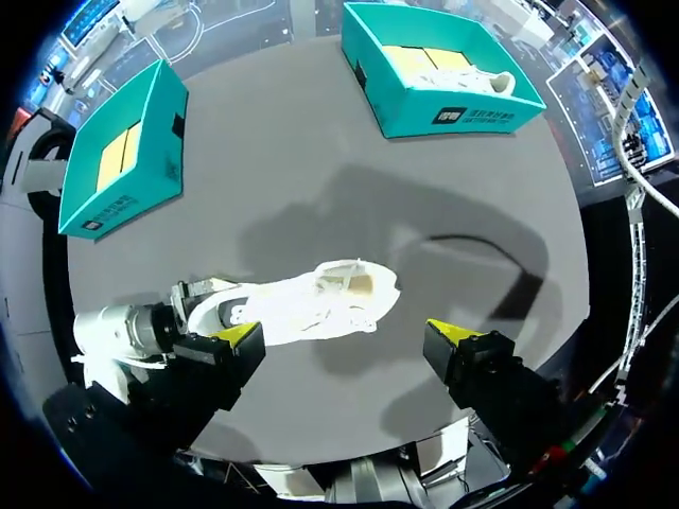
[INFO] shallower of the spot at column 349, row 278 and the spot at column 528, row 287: the spot at column 349, row 278
